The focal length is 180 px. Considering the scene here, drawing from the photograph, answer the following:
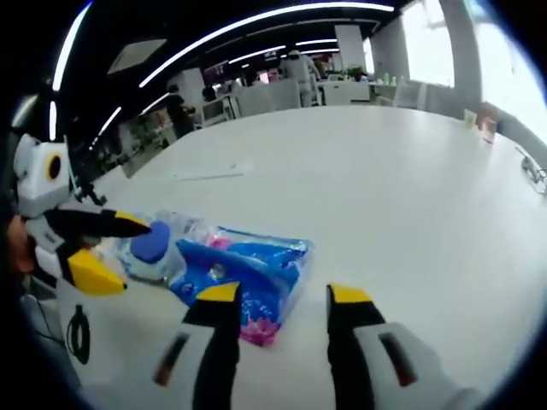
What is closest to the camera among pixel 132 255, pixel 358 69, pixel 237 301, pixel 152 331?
pixel 237 301

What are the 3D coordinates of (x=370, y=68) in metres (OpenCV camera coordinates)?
(2.566, -3.987, 3.506)

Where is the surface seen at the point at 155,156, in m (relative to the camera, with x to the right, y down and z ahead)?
(-0.694, -0.282, 0.791)

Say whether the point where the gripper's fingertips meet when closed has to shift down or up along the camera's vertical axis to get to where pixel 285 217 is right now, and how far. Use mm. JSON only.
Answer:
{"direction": "up", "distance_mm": 43}

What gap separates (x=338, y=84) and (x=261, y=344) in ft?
9.751

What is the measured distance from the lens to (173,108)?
8.628ft

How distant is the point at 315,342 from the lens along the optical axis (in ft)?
0.368

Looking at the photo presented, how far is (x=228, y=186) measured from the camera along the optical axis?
32.1 cm

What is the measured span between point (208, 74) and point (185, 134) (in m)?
1.312

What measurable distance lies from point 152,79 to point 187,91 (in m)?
1.351

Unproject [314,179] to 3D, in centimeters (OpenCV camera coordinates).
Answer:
(5.2, -4.4, 27.9)

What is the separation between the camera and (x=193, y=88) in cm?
422.5

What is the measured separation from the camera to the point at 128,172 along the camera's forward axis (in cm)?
364.9

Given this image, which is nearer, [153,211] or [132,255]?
[132,255]

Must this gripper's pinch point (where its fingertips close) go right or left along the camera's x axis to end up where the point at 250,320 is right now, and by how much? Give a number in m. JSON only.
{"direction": "left", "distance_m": 0.037}

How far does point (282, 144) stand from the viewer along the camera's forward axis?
1.380ft

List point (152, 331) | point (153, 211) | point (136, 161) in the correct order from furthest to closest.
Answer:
point (136, 161) → point (153, 211) → point (152, 331)

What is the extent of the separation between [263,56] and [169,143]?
3034 mm

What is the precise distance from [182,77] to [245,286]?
6.292 m

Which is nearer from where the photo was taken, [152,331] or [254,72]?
[152,331]

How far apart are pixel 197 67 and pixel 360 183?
250.87 inches

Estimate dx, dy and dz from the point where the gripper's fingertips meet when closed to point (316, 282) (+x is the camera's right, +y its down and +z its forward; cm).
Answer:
(2.2, 1.4, 2.7)

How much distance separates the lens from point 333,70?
3.945 meters

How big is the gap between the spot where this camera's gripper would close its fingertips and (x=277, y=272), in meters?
0.019

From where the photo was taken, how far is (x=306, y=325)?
0.410 ft

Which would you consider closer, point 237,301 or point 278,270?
point 237,301

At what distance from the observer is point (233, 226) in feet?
0.775
